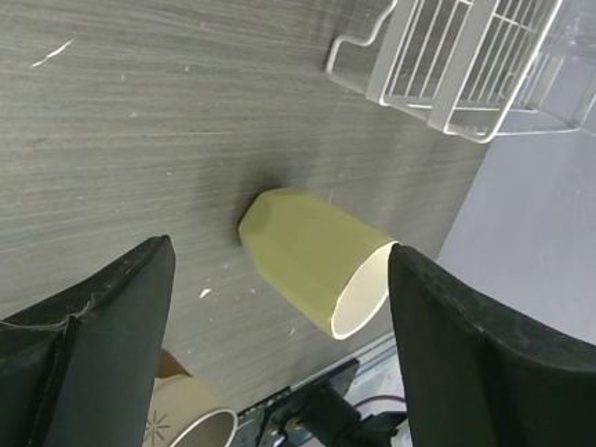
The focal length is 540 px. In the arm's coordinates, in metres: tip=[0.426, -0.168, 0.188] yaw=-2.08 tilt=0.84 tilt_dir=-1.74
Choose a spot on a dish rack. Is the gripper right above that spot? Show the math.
Dish rack: pixel (472, 62)
Going straight down, the gripper lands at: (10, 70)
Gap right in the picture ~ 0.236 m
Gap up in the picture ~ -0.032 m
Picture right, in the arm's axes = (cos(yaw), sin(yaw)) = (cos(-2.08), sin(-2.08)) = (-0.487, -0.873)
Picture up, in the arm's axes = (-sin(yaw), cos(yaw)) = (0.873, -0.487)
Move = gap right * picture right + gap up * picture up = 0.236 * (-0.487, -0.873) + (-0.032) * (0.873, -0.487) = (-0.143, -0.190) m
Goal = tip + move = (0.426, -0.168) + (-0.143, -0.190) = (0.283, -0.358) m
Distance to move = sqrt((-0.143)**2 + (-0.190)**2) = 0.238 m
Lined up (within 0.02 m)? 0.238 >= 0.02, so no
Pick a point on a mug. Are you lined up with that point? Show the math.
Mug: pixel (312, 250)
Going straight down, the gripper lands at: (10, 70)
Gap right in the picture ~ 0.136 m
Gap up in the picture ~ -0.154 m
Picture right, in the arm's axes = (cos(yaw), sin(yaw)) = (cos(-2.08), sin(-2.08)) = (-0.487, -0.873)
Picture up, in the arm's axes = (-sin(yaw), cos(yaw)) = (0.873, -0.487)
Move = gap right * picture right + gap up * picture up = 0.136 * (-0.487, -0.873) + (-0.154) * (0.873, -0.487) = (-0.201, -0.044) m
Goal = tip + move = (0.426, -0.168) + (-0.201, -0.044) = (0.225, -0.212) m
Distance to move = sqrt((-0.201)**2 + (-0.044)**2) = 0.206 m
Lined up (within 0.02 m)? 0.206 >= 0.02, so no
